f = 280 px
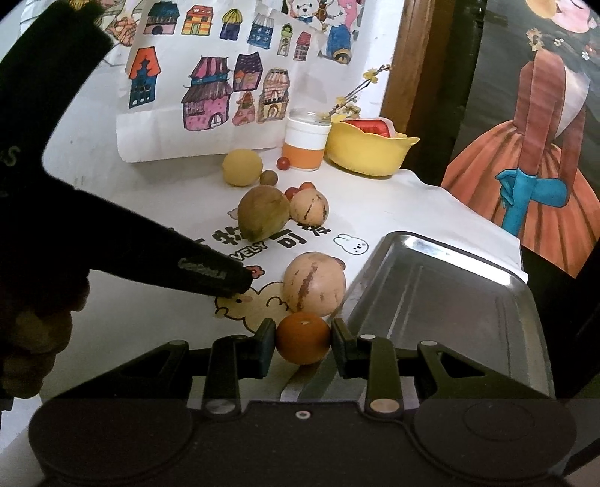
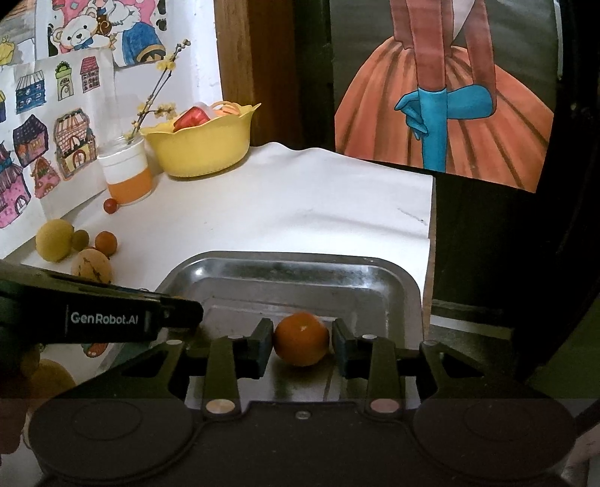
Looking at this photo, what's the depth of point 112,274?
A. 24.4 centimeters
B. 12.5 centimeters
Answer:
A.
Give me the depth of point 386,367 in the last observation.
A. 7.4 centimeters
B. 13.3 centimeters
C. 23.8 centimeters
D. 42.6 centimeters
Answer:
A.
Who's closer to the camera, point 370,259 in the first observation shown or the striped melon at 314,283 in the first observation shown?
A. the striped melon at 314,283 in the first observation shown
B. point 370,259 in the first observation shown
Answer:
A.
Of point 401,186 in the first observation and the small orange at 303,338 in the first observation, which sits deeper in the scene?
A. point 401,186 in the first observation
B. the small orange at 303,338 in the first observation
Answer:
A.
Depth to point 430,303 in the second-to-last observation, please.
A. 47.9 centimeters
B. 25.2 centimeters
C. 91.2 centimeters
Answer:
B.
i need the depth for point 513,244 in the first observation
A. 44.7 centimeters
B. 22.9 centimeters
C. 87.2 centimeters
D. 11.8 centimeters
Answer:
A.
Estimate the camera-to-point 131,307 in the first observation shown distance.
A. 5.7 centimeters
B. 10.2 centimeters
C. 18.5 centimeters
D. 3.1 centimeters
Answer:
C.
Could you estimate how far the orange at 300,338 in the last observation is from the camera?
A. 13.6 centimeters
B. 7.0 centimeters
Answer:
A.
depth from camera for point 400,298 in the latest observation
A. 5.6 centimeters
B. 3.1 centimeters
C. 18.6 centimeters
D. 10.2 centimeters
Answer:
C.
